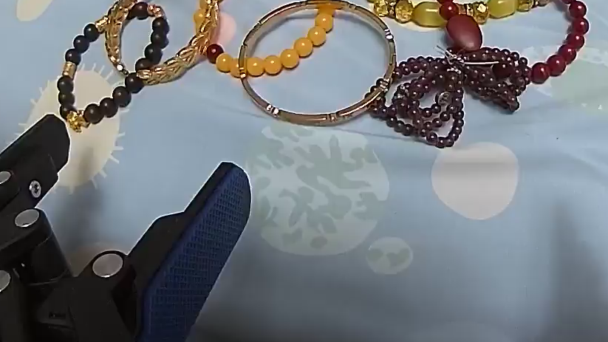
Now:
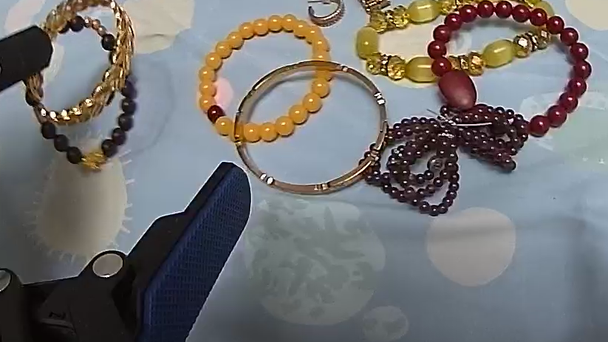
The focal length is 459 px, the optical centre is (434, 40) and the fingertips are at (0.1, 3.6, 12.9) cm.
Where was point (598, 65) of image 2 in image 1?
[595, 23]
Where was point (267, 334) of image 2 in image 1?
[264, 267]
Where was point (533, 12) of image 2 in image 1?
out of view
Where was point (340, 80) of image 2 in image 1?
[346, 19]
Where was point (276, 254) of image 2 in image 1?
[277, 183]
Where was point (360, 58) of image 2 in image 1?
[367, 1]
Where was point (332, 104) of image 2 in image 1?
[337, 40]
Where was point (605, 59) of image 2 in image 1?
[601, 20]
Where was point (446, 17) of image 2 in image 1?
out of view
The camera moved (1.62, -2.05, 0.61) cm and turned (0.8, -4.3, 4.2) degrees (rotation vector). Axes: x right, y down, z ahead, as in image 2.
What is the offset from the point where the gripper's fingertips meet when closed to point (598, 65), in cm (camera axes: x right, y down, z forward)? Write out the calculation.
Same point in image 1: (595, 23)
Lens distortion: small
Without the rotation = (595, 23) rotated by (-0.8, 4.3, -4.2) degrees = (633, 16)
Parallax in y = 16 - 65 = -49 px
Pixels from centre = 16 - 40 = -24 px
Depth = (focal length * move down - pixels from centre * move ahead) / parallax = (459 * (-2.05) - (-24) * 0.61) / (-49) = (-940.95 - (-14.64)) / (-49) = -926.31 / (-49) = 18.9 cm
Right of the camera: about 7.1 cm
Down from the camera: about 1.1 cm
Offset = (right, down, depth) - fingertips = (7.1, 1.1, 18.9) - (0.1, 3.6, 12.9) = (7.0, -2.5, 6.0) cm
Would the fingertips close on that exact spot? no
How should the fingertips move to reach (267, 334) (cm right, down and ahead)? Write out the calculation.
Same point in image 1: (264, 267)
Lens distortion: too large to triangulate
Depth by eye: about 12.4 cm
Right of the camera: about -5.6 cm
Down from the camera: about 9.9 cm
Offset = (right, down, depth) - fingertips = (-5.6, 9.9, 12.4) - (0.1, 3.6, 12.9) = (-5.7, 6.3, -0.5) cm
Would the fingertips close on that exact spot? no
